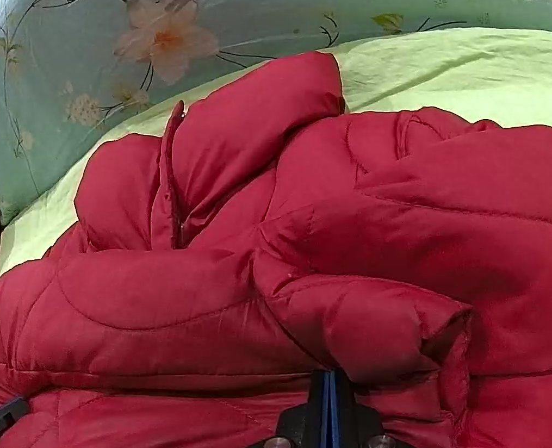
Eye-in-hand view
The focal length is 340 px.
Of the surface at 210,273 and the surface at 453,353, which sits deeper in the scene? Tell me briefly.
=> That's the surface at 210,273.
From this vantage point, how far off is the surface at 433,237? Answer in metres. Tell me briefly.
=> It's about 0.092 meters away.
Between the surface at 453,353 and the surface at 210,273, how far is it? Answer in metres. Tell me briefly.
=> Approximately 0.087 meters.
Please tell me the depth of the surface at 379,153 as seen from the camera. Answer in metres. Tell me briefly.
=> About 0.154 meters.
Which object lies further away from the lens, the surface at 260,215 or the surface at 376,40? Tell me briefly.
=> My answer is the surface at 376,40.
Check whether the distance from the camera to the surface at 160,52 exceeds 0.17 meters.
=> Yes
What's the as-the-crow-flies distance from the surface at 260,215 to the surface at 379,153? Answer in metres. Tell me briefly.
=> About 0.069 meters.
